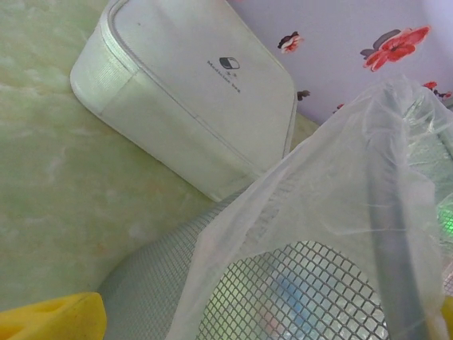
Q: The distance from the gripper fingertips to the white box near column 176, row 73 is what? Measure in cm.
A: 27.9 cm
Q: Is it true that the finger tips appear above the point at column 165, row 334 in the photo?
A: yes
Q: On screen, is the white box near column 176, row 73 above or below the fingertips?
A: above
